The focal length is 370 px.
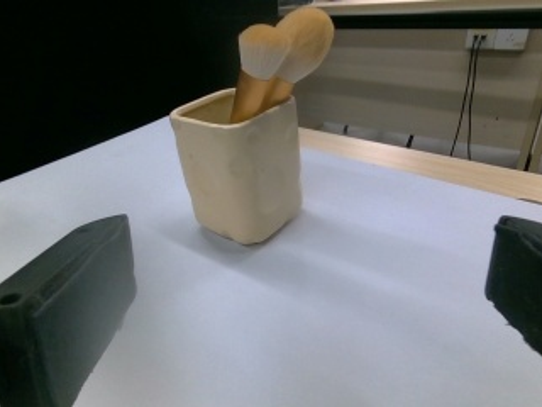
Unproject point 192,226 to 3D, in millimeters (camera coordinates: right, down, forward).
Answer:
(-74, 21, 346)

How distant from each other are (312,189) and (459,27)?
789 mm

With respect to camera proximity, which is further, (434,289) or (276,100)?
(276,100)

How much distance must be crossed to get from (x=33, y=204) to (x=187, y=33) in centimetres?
79.9

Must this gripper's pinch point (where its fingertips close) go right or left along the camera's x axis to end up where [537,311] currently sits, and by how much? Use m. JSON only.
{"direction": "right", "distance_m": 0.044}

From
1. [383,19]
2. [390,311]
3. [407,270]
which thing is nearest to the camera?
[390,311]

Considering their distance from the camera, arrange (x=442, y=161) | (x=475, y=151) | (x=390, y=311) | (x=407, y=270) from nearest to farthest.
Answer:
(x=390, y=311)
(x=407, y=270)
(x=442, y=161)
(x=475, y=151)

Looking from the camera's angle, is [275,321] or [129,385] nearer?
[129,385]

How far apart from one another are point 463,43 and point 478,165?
1.010m

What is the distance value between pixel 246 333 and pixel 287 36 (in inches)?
7.49

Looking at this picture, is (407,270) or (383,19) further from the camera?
(383,19)

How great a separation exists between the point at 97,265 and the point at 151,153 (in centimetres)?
46.2

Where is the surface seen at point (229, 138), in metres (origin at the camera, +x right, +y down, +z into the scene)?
(-0.028, -0.045, 0.253)

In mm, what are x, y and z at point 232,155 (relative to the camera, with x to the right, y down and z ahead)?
(-27, -34, 259)

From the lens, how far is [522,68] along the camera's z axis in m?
1.158

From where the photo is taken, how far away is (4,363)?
58 millimetres

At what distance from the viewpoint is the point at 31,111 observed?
0.820 metres

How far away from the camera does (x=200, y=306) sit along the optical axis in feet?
0.855

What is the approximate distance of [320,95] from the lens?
1.655m

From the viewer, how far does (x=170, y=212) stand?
0.372 metres

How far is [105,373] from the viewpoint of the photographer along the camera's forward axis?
0.730 feet

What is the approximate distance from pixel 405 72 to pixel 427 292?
1.319 meters

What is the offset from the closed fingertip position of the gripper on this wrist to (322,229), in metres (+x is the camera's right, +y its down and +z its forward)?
(0.035, 0.016, 0.207)

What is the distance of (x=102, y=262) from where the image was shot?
2.95 inches

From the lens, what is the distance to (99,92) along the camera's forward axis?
918 millimetres

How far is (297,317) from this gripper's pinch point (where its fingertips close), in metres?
0.147

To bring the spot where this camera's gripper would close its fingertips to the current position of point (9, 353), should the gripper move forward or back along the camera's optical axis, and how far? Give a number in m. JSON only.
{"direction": "back", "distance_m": 0.055}
